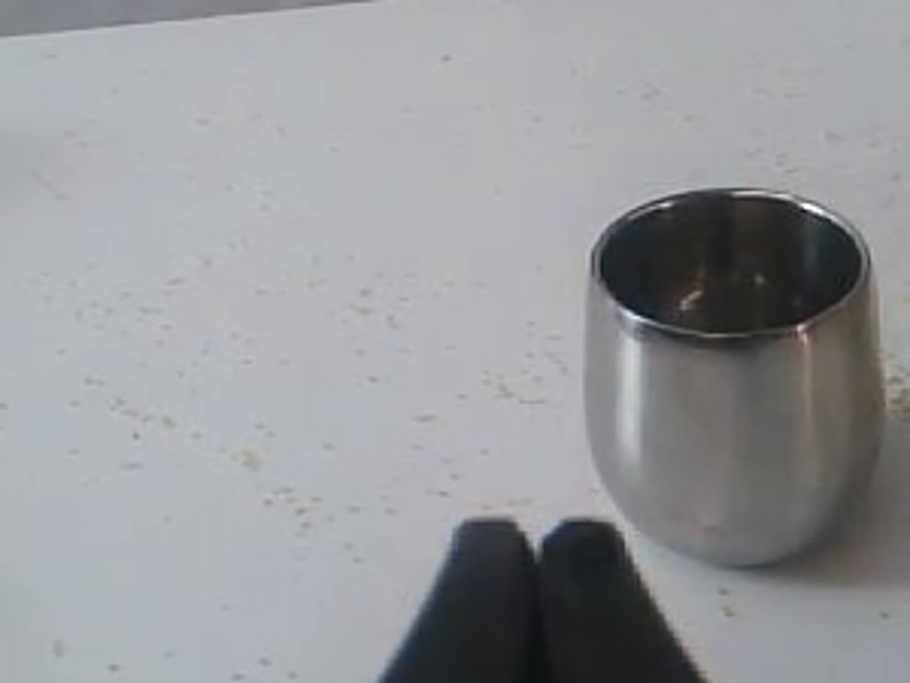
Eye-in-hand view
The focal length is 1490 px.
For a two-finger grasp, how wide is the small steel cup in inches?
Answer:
roughly 3 inches
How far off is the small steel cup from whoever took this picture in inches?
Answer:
roughly 13 inches
